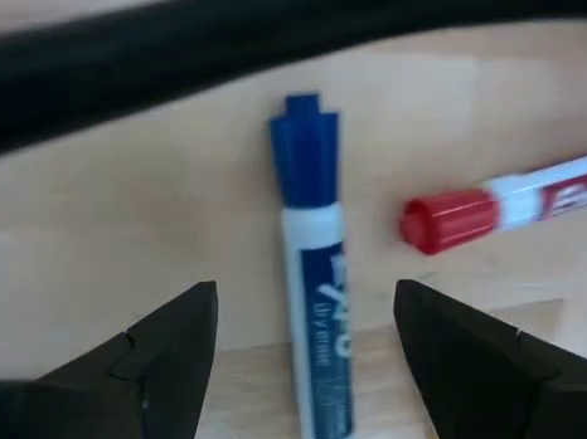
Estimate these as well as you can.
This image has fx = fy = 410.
<question>The blue-capped marker @ (311, 313) doesn't move. Which direction in the frame, up or down, does the red-capped marker @ (534, 200) have to travel to reach it?
1: up 2: down</question>
<answer>2</answer>
<question>Left or right: which lateral move takes the gripper toward the red-capped marker @ (534, 200)?
1: left 2: right</question>
<answer>2</answer>
<question>To place the red-capped marker @ (534, 200) at the blue-capped marker @ (311, 313), which direction across the image would it travel, left or right?
1: right 2: left</question>
<answer>2</answer>
